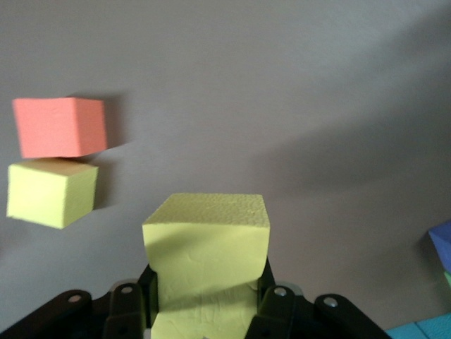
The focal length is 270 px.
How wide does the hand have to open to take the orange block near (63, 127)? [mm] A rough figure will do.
Around 58mm.
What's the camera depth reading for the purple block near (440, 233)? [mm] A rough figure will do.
Around 319mm.
